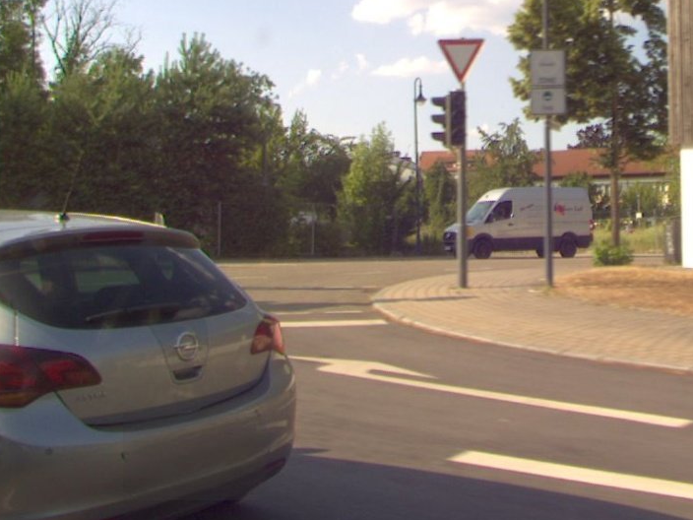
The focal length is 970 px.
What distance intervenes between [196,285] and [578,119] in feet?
63.7

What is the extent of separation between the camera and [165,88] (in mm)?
35792

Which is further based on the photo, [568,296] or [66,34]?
[66,34]

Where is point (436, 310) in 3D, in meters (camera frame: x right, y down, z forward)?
(1.29, 0.67, 13.53)

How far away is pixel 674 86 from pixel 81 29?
53.0 meters

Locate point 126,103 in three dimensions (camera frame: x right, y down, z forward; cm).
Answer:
(-745, -523, 3442)

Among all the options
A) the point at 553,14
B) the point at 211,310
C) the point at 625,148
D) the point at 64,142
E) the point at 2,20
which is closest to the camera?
the point at 211,310

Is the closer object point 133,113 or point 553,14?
point 553,14

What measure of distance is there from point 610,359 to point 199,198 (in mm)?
28299

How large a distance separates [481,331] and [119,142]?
84.2 feet

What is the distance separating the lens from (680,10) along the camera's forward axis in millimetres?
19881

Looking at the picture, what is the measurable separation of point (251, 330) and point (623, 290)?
1248cm

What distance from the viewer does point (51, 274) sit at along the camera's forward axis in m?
3.81

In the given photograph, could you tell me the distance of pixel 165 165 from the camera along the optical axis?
116 ft

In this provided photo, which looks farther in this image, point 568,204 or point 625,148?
point 568,204

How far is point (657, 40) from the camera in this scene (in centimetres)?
2216

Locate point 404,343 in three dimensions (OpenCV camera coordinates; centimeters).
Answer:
(67, 89, 1086)

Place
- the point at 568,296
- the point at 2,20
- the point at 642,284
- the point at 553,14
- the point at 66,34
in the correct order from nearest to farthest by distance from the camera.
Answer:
the point at 568,296 < the point at 642,284 < the point at 553,14 < the point at 2,20 < the point at 66,34

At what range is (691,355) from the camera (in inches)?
358

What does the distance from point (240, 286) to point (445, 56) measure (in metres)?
15.1

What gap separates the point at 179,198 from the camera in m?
35.5

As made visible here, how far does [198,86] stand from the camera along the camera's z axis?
36.4 meters

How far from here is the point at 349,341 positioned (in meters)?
11.0
